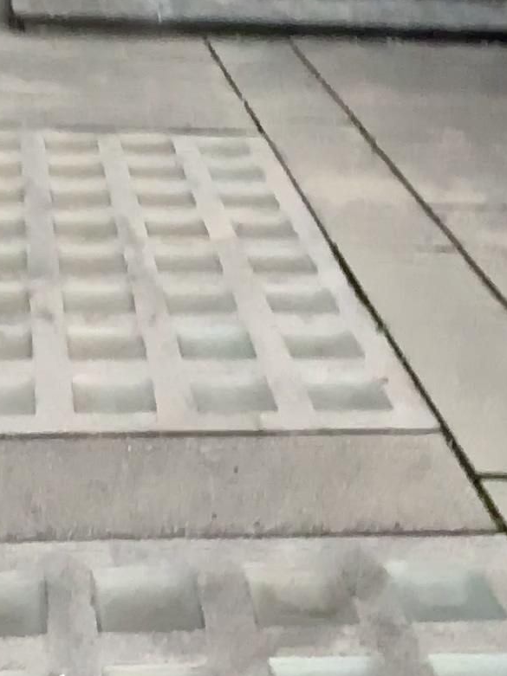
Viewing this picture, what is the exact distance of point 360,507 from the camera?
276 centimetres

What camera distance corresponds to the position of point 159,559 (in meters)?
2.54

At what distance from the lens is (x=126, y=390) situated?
3.13 metres

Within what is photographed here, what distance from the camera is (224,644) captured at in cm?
234

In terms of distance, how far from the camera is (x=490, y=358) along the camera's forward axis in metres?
3.45

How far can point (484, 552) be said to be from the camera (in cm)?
265

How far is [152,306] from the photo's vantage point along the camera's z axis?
3.58 meters

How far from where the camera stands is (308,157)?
15.7 ft

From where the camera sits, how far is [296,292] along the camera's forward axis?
373 cm
